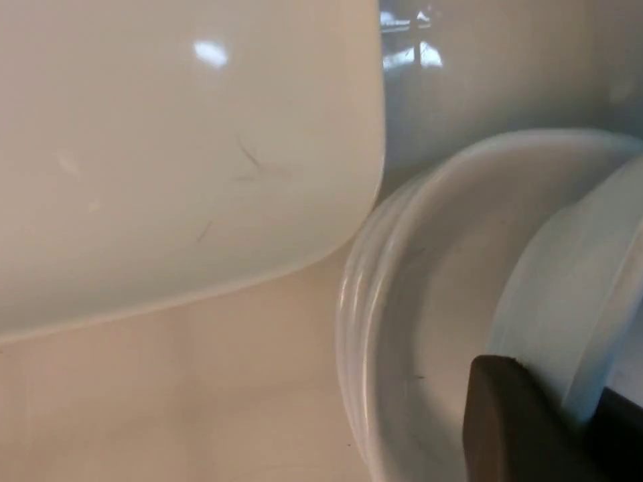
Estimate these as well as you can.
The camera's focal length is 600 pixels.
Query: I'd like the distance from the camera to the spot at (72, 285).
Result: 171 millimetres
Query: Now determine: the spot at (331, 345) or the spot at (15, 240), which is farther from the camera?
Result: the spot at (331, 345)
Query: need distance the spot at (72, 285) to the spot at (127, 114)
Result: 52 millimetres
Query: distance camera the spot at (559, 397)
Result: 100 millimetres
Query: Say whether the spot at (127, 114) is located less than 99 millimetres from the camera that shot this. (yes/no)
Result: no
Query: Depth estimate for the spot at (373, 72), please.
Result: 187 millimetres
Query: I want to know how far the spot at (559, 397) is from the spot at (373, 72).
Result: 118 millimetres
